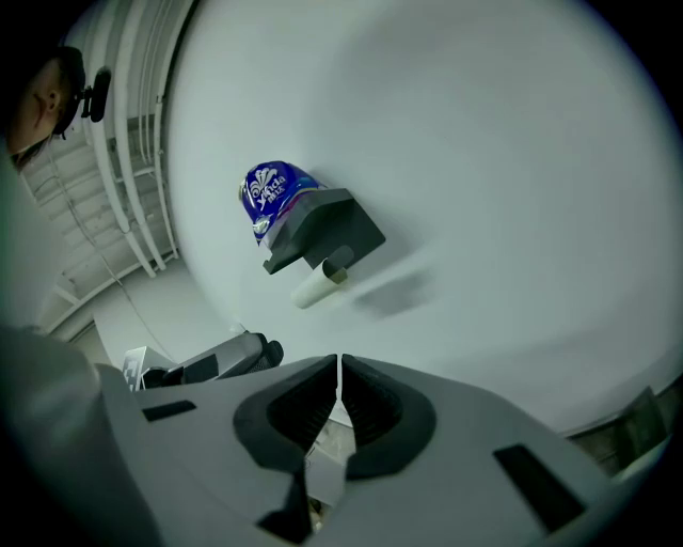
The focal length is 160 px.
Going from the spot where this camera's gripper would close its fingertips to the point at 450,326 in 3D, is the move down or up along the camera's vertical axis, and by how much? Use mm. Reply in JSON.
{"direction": "down", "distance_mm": 32}

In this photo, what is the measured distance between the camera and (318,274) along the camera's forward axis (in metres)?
0.195

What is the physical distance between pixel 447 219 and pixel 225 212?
0.598m

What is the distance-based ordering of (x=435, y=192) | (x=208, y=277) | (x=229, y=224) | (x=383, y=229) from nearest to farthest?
(x=435, y=192)
(x=383, y=229)
(x=229, y=224)
(x=208, y=277)

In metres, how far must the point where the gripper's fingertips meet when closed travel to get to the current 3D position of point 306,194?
0.151

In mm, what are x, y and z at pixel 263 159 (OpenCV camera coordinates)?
(-163, -237, 273)

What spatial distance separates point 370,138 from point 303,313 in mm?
427

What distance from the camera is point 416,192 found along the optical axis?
17.6 centimetres

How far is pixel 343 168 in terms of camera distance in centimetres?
20.7

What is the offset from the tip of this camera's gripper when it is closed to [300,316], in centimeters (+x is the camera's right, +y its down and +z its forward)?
(-11.8, 7.4, 36.2)

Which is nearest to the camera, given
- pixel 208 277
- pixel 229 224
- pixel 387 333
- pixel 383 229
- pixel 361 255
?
pixel 383 229

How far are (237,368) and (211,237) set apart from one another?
2.574ft

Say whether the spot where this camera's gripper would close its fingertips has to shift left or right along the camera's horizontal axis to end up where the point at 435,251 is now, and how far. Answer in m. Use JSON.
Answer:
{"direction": "right", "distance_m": 0.131}

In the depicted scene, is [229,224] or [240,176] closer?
[240,176]

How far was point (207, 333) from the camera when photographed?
1.619 meters

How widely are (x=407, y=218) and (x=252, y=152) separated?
1.155 ft

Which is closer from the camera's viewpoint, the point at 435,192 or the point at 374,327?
the point at 435,192

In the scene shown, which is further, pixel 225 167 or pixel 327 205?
pixel 225 167

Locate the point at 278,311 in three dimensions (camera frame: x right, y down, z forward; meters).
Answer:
(-0.226, 0.131, 0.543)

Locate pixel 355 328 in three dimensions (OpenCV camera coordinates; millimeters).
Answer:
(32, 123, 356)

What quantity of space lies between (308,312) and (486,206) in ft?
1.399

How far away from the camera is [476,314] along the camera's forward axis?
0.197m

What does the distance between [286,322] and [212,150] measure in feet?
2.059

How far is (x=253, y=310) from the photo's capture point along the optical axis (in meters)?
0.706

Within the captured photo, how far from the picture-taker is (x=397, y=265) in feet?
0.771

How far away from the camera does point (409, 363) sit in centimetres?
31.8

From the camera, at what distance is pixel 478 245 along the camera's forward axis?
161mm
